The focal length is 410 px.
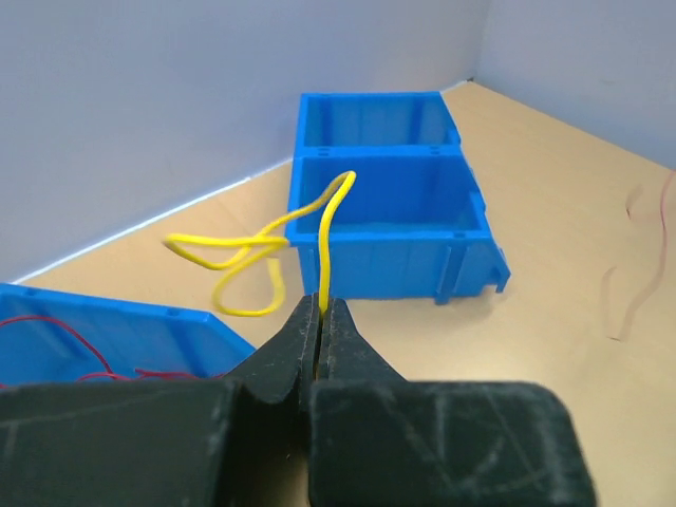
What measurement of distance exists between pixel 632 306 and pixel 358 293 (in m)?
0.320

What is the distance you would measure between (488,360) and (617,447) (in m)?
0.132

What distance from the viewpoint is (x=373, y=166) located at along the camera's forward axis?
0.503 metres

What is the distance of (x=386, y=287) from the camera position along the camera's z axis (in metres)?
0.471

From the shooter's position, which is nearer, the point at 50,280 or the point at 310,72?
the point at 50,280

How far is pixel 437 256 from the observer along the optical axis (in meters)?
0.422

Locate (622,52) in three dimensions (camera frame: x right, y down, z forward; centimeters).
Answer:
(45.1, -33.2, 65.5)

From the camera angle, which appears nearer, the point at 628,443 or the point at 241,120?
the point at 628,443

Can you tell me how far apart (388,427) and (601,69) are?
85.5 cm

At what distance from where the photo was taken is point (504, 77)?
833mm

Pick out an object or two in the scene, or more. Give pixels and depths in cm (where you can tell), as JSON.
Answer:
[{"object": "yellow cable", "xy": [323, 237]}, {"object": "small bin", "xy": [127, 322], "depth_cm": 35.9}, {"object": "large bin", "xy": [391, 211], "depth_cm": 55.6}]

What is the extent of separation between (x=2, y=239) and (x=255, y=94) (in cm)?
35.9

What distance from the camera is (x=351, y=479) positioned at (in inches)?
1.17

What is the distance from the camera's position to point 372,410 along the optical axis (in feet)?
0.107

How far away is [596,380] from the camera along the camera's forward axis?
0.417 meters

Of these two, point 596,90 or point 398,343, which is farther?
point 596,90

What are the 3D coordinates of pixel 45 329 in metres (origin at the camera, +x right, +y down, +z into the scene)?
(-0.283, 0.067, 0.392)

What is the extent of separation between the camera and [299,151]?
19.60 inches
